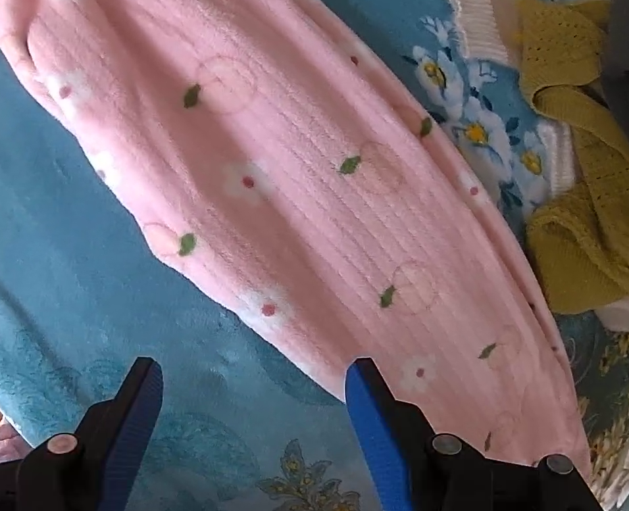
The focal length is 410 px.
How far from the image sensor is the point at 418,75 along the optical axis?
0.317 metres

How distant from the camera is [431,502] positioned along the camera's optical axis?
0.066 metres

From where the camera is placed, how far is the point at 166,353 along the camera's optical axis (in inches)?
11.24

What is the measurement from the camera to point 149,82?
0.726 ft

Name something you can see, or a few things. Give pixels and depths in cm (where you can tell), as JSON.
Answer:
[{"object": "mustard knit", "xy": [593, 165]}, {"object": "long pink fleece garment", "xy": [216, 112], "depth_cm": 23.5}, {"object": "teal floral blanket", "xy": [31, 244], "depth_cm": 24.9}, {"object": "pink-and-white knit", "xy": [487, 18], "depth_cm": 31.8}]

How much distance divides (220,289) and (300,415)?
13.8 centimetres

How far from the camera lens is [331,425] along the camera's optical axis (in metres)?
0.325

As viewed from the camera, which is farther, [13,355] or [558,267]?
[558,267]

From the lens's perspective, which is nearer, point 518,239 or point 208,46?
point 208,46

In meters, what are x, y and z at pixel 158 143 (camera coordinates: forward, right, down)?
(0.220, -0.090, -0.067)

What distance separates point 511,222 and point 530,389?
0.168m

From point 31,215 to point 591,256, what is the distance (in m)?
0.477

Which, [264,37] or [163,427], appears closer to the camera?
[264,37]

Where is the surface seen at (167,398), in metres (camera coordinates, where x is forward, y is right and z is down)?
(0.289, -0.113, 0.113)

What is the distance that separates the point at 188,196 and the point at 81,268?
0.110 metres

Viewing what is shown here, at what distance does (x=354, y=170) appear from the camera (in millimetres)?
271

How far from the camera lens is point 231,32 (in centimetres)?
23.1

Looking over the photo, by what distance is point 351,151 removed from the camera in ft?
0.884
